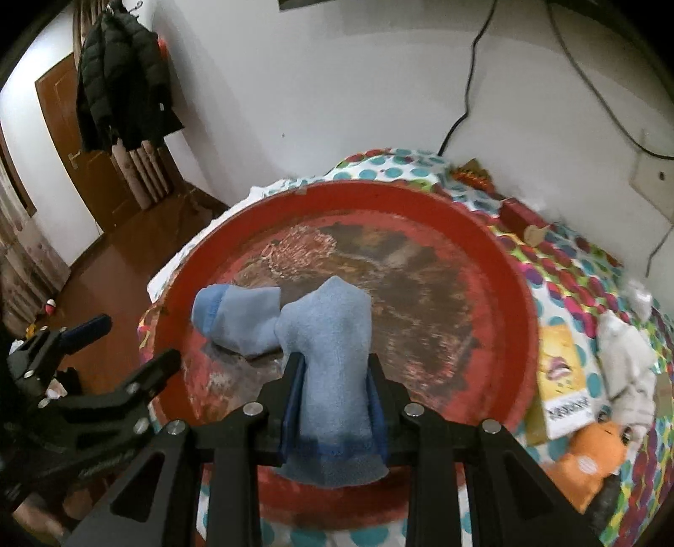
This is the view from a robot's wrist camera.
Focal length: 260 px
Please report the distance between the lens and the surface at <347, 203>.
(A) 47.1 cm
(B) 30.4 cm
(B) 30.4 cm
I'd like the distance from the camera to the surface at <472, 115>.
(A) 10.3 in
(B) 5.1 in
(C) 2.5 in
(A) 10.3 in
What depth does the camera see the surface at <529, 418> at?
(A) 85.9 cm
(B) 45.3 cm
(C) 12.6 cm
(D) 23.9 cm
(C) 12.6 cm
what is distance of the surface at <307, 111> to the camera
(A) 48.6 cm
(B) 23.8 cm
(A) 48.6 cm
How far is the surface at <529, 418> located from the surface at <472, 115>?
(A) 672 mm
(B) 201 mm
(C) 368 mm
(C) 368 mm
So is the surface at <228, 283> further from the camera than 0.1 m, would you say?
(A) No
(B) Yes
(B) Yes
